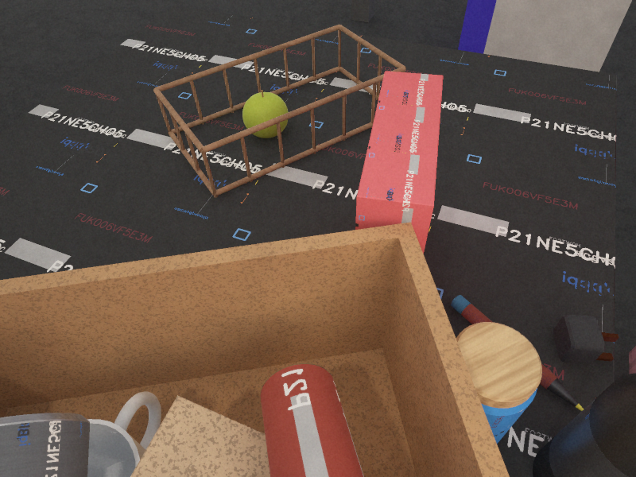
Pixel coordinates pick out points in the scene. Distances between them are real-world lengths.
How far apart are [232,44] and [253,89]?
16.6 centimetres

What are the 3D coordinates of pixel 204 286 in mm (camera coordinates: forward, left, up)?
(337, 82, -35)

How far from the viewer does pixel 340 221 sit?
1.871ft

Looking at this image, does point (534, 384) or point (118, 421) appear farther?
point (118, 421)

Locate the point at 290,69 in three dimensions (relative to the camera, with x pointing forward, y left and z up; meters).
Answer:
(0.805, 0.048, 0.293)

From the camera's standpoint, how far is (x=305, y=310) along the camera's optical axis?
1.252 feet

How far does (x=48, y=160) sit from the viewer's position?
0.667 metres

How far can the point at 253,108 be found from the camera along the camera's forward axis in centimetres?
63.9

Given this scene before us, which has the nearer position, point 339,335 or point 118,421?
point 118,421

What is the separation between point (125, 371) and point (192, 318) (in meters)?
0.103

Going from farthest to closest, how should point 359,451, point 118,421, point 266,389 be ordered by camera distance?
point 359,451, point 118,421, point 266,389

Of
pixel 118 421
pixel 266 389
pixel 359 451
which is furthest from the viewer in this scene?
pixel 359 451

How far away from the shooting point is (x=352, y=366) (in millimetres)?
444

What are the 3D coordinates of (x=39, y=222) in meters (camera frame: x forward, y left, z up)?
(0.588, 0.352, 0.020)

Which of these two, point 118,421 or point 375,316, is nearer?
point 118,421

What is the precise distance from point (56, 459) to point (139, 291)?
0.115 m

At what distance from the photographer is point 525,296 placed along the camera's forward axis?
0.491 m

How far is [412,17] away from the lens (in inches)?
100.51

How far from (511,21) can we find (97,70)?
3.467 ft

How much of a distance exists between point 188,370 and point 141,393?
0.071 metres

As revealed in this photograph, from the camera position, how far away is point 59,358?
379 millimetres

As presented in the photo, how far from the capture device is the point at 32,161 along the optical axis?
0.668 metres

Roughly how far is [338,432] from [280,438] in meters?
0.034
